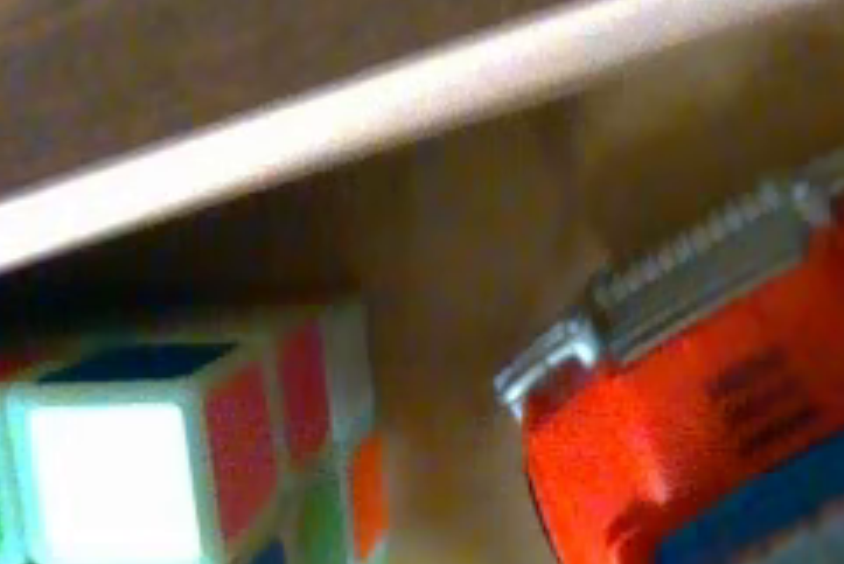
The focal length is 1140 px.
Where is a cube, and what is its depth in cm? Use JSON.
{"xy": [145, 422], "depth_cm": 10.2}
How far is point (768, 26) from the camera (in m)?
0.146
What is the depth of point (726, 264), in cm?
11.0
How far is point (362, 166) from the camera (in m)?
0.154
